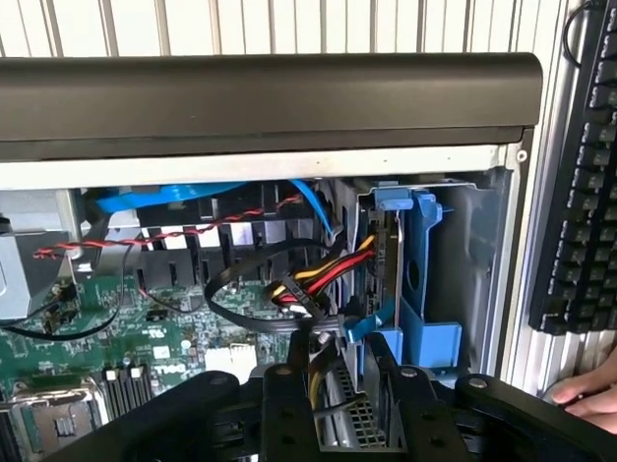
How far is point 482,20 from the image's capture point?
1.021 feet

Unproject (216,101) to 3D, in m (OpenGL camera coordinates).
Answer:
(-0.035, 0.049, -0.147)

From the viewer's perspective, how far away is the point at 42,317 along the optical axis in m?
0.311

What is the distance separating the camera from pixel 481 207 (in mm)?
205

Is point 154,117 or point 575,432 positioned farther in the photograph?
point 154,117

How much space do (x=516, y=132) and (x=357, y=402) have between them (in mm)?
210

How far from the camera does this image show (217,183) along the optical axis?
0.168 m

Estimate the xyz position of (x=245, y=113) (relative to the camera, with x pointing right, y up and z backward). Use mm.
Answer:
(-24, 45, -149)

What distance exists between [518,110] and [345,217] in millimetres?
94

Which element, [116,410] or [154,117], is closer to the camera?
[154,117]

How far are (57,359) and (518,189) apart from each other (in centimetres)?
37.1

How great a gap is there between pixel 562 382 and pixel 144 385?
428 millimetres

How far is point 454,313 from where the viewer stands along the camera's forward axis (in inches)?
9.29

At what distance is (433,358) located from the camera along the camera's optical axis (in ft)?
0.679

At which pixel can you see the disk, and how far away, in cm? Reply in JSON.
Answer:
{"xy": [385, 257], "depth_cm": 19.1}

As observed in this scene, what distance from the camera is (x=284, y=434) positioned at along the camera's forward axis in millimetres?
77

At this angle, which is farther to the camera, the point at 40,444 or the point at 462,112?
the point at 40,444

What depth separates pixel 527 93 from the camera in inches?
6.21
